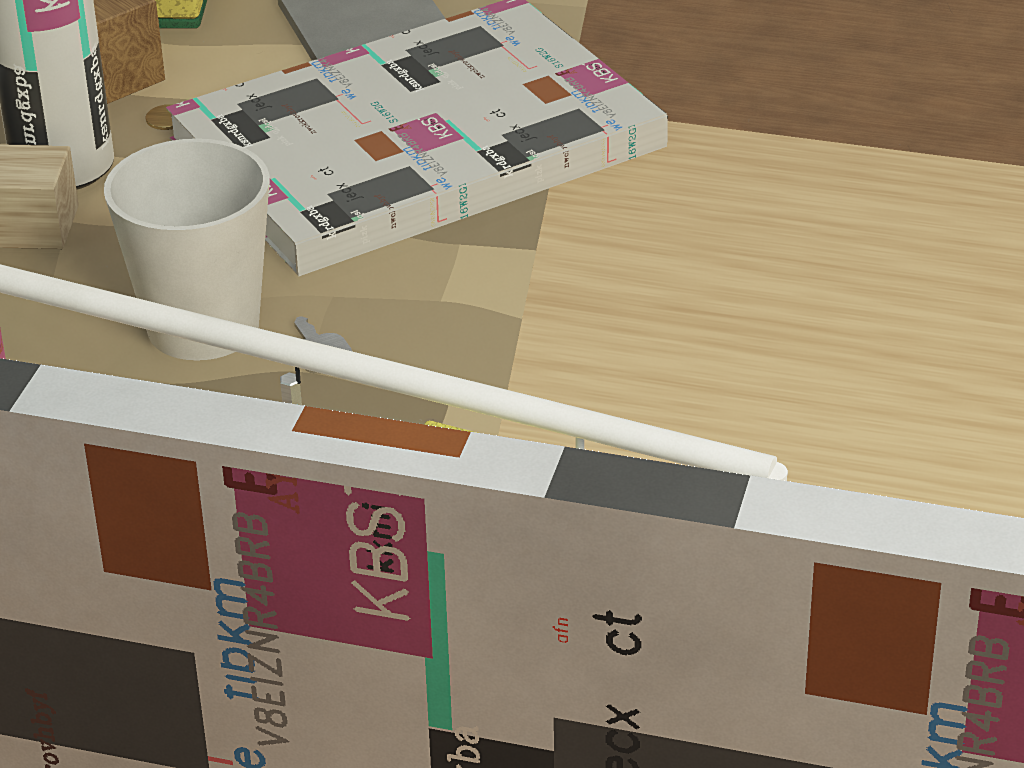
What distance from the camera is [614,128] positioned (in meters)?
1.32

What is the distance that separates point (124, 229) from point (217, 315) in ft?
0.20

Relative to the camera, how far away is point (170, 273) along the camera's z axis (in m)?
1.17

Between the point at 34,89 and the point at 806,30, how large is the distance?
1550mm

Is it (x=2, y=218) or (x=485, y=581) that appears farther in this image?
(x=2, y=218)

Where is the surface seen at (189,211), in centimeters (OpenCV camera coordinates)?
(-15.2, -8.1, 122.3)

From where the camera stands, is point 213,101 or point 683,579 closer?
point 683,579

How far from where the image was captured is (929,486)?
112.7cm

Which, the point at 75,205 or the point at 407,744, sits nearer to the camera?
the point at 407,744

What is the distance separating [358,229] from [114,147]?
0.550 ft

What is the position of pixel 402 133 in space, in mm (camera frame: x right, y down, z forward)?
(-56, -128, 1323)

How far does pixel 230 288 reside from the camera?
1.18 meters

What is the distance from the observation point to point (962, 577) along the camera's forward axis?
60.4cm

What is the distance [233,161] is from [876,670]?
2.098 feet

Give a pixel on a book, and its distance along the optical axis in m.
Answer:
(424,129), 1.325 m

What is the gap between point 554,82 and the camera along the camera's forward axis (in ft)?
4.46

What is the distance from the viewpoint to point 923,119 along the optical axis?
101.27 inches

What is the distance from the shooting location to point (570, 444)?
3.786 ft
